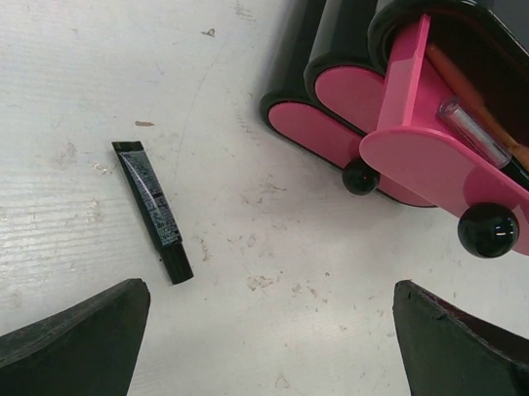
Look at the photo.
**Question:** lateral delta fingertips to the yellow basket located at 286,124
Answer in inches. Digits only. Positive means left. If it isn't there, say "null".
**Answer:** null

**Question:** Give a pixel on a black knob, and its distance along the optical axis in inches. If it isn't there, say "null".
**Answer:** 488,229, 8.6 inches

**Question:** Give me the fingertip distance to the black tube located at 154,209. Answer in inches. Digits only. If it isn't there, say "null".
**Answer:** 5.8

